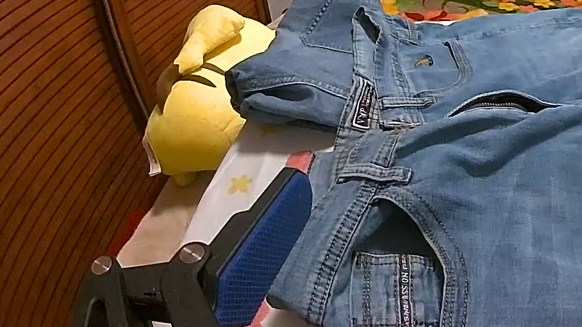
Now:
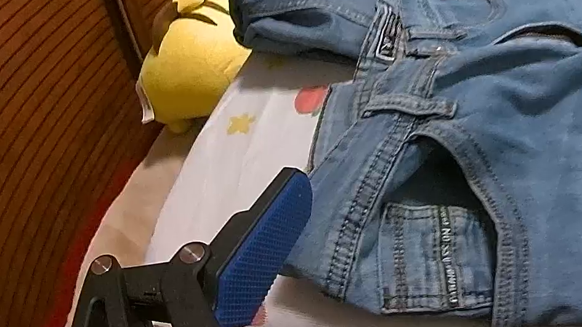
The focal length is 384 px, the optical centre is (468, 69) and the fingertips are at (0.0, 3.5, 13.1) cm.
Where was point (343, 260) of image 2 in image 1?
[321, 296]
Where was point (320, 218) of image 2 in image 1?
[303, 263]
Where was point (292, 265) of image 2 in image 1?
[281, 299]
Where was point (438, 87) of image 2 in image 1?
[398, 157]
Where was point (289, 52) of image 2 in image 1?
[279, 121]
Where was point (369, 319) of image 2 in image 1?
out of view
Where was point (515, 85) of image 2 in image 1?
[465, 152]
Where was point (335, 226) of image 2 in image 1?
[314, 270]
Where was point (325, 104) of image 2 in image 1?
[310, 169]
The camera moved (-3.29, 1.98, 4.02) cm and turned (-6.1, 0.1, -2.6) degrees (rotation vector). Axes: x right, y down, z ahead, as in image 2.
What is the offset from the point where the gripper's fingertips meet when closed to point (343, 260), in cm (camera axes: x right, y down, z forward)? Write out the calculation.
In image 1: (321, 296)
Lens distortion: too large to triangulate
Depth by eye ≈ 14.9 cm
Right of the camera ≈ -5.5 cm
Down from the camera ≈ 8.5 cm
From the fingertips = (right, down, depth) - fingertips = (-5.5, 8.5, 14.9) - (0.0, 3.5, 13.1) = (-5.5, 5.0, 1.8) cm
If I closed now, would that point be between the fingertips? no
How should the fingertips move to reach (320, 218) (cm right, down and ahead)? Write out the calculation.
In image 1: (303, 263)
Lens distortion: too large to triangulate
Depth by eye ≈ 16.1 cm
Right of the camera ≈ -6.9 cm
Down from the camera ≈ 7.0 cm
From the fingertips = (right, down, depth) - fingertips = (-6.9, 7.0, 16.1) - (0.0, 3.5, 13.1) = (-6.9, 3.5, 3.0) cm
If I closed now, would that point be between the fingertips? no
